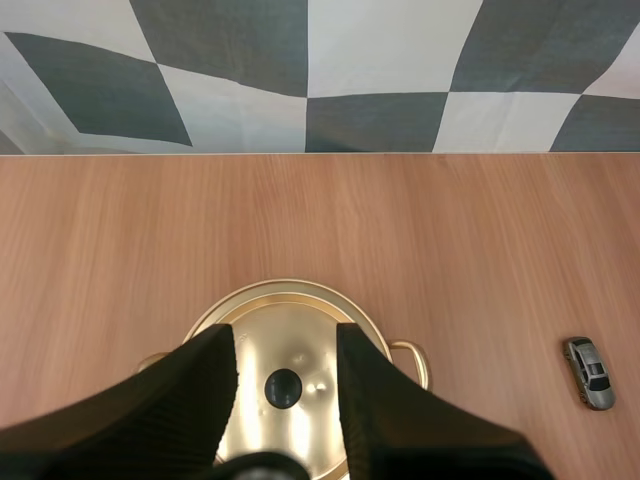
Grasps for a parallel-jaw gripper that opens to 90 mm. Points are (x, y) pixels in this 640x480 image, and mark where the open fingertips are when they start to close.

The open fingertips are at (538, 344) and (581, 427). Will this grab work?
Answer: No

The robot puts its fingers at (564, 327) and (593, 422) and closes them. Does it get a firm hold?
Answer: Yes

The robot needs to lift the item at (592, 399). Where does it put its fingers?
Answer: [[548, 340], [626, 400]]

